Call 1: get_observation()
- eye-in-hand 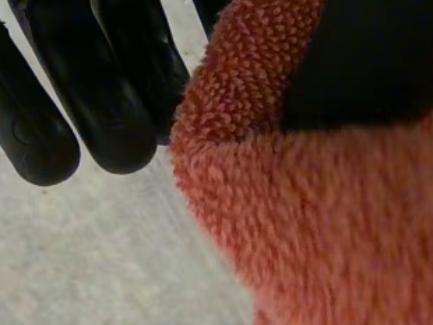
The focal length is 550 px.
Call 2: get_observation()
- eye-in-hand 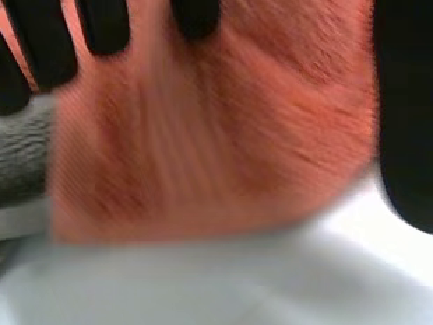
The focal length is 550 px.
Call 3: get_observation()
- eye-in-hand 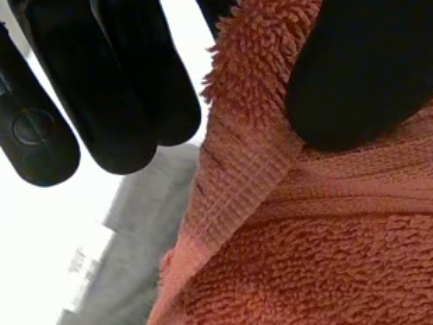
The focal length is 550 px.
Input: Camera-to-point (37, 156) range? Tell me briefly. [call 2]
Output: Its depth is about 7.7in.
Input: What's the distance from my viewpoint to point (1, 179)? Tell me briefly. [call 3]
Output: It's roughly 17.4in from the lens.
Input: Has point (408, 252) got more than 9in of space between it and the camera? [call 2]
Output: No.
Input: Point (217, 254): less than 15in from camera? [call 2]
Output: Yes.
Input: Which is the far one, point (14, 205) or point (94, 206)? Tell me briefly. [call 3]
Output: Looks like point (14, 205).
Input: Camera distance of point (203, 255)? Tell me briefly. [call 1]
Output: Close to 27.9in.
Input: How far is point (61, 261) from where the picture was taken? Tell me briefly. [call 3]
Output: I'd say 12.9in.
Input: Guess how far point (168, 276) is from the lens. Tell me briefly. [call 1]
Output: It's about 27.2in away.
